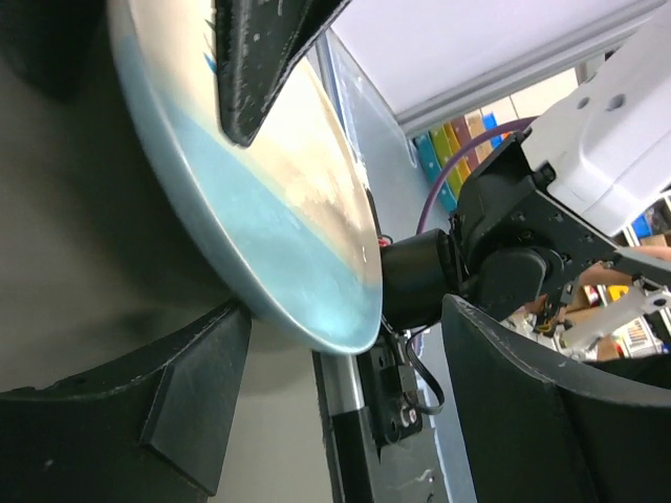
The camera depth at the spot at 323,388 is 241 mm.
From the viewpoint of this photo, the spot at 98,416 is 60 mm away.
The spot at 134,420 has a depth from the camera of 70 mm.
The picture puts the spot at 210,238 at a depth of 117 mm.
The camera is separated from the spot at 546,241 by 215 mm.
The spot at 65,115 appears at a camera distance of 131 mm.
